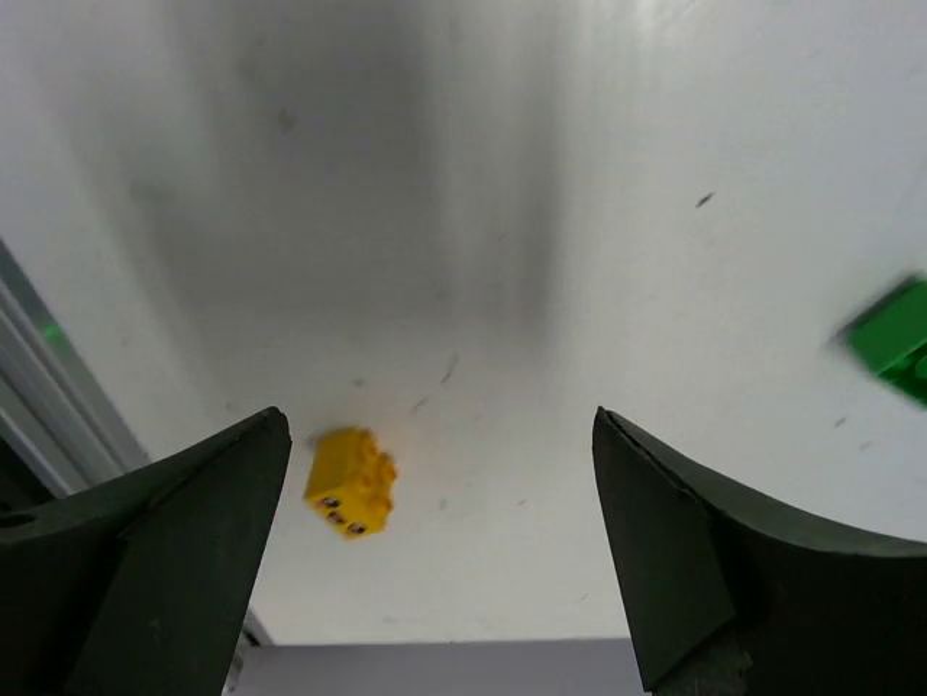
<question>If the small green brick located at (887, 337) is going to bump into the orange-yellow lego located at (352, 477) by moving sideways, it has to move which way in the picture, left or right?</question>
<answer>left</answer>
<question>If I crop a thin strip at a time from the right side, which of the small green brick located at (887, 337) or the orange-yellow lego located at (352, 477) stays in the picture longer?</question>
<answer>the orange-yellow lego</answer>
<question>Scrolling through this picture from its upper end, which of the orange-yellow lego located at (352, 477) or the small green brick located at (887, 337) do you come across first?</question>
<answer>the small green brick</answer>
